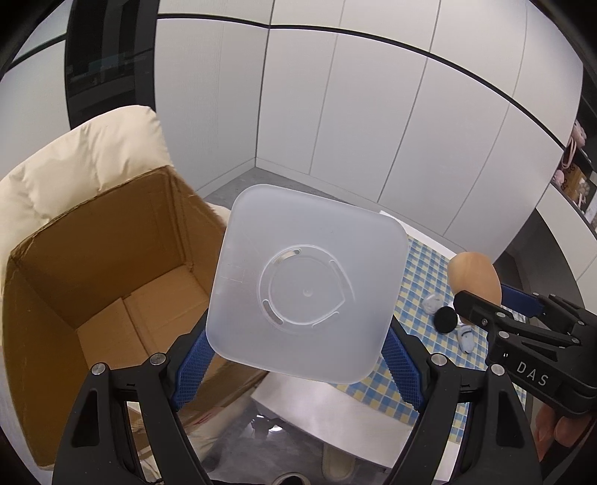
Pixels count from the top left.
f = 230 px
[INFO] camera-to-spot at pixel 400,374 distance: 7.3 centimetres.
[INFO] depth of the spot at pixel 478,221: 99.8 centimetres.
[INFO] the spot at pixel 252,160 camera distance: 149.8 centimetres.
